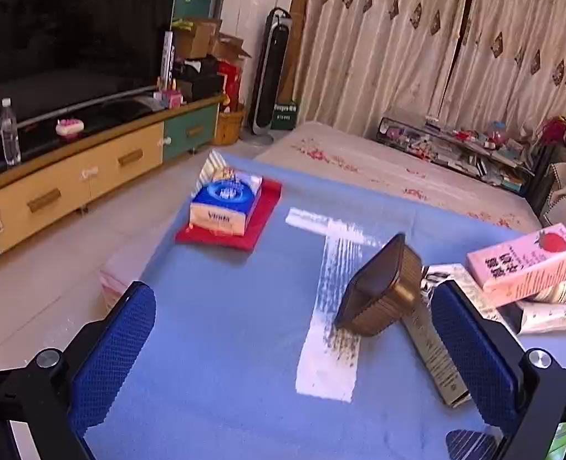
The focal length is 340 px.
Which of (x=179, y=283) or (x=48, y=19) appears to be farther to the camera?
(x=48, y=19)

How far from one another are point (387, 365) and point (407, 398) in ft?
0.10

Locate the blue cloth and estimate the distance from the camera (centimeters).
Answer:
(236, 437), 16.4 centimeters

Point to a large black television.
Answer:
(37, 33)

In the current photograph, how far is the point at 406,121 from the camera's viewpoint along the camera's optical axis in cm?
246.6

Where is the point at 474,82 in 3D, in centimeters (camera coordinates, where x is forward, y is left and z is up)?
(225.0, -155.1, 114.7)

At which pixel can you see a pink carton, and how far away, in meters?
(527, 263), 0.262 meters

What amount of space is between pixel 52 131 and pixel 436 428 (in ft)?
4.93

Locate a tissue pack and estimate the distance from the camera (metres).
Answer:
(225, 205), 0.294 metres

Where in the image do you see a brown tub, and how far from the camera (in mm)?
[380,287], 225 mm

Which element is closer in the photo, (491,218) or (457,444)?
(457,444)

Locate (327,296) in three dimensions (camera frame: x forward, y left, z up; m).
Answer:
(0.270, -0.036, -0.053)

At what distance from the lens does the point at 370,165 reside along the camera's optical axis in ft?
6.42

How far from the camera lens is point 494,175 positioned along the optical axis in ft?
6.92

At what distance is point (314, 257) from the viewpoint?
308 millimetres

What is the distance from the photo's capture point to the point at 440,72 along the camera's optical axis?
2312 mm

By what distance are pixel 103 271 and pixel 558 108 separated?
317.4 cm

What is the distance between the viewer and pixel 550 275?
0.804 feet

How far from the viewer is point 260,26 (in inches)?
82.78

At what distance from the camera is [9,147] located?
2.870 feet

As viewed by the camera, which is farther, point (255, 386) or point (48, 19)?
point (48, 19)

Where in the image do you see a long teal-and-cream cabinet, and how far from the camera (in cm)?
(32,193), 98.5 cm

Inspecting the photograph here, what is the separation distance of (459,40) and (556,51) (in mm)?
845
